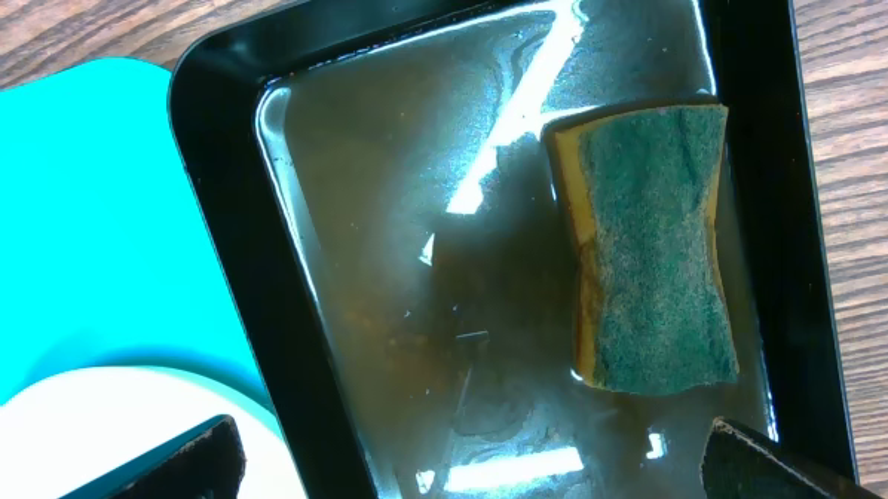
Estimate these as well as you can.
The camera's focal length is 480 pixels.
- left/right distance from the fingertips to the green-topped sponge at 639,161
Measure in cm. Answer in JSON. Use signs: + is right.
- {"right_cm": 5.2}
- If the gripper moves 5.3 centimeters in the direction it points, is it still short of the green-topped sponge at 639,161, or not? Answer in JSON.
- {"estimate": true}
